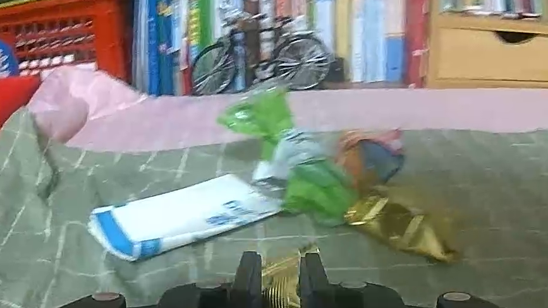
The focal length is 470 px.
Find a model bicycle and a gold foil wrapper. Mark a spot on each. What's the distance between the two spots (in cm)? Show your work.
Model bicycle: pixel (299, 60), depth ≈ 56.2 cm
Gold foil wrapper: pixel (390, 214), depth ≈ 26.3 cm
Offset in the image plane ≈ 15.0 cm
Depth offset = 56.2 - 26.3 = 29.9 cm
Total distance = √(offset in the image plane² + depth offset²) = √(15.0² + 29.9²) = 33.5 cm
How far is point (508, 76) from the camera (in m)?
0.577
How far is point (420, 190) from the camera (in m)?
0.326
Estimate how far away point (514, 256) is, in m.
0.251
